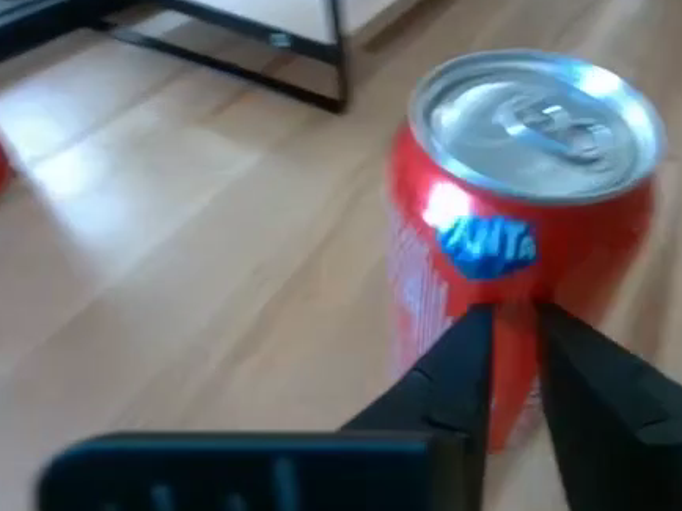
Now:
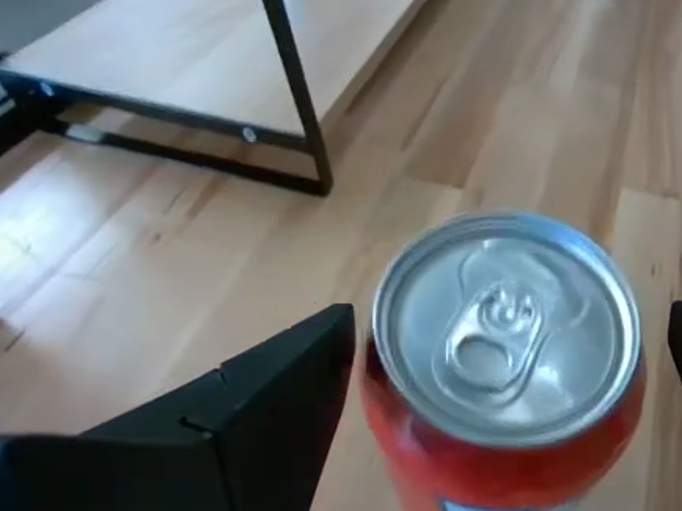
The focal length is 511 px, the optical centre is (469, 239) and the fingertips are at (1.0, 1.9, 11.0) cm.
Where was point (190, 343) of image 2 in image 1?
[191, 218]
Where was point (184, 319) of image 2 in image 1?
[191, 196]
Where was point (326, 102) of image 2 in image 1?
[358, 18]
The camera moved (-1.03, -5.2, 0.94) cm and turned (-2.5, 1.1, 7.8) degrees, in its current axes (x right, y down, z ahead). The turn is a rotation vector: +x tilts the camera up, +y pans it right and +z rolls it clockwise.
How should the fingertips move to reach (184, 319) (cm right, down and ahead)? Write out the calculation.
Match in image 1: (191, 196)
Lens distortion: small
Corrected for the turn = (191, 196) rotated by (2.5, -1.1, -7.8) degrees = (172, 212)
Parallax in y = 212 − 319 = -107 px
Pixels from centre = 212 − 239 = -27 px
Depth = (focal length × move down − pixels from centre × move ahead) / parallax = (511 × (-5.2) − (-27) × 0.94) / (-107) = (-2657.2 − (-25.38)) / (-107) = -2631.82 / (-107) = 24.6 cm
Right of the camera ≈ -13.9 cm
Down from the camera ≈ 3.9 cm
From the fingertips = (right, down, depth) − fingertips = (-13.9, 3.9, 24.6) − (1.0, 1.9, 11.0) = (-14.9, 2.0, 13.6) cm
Between the fingers? no
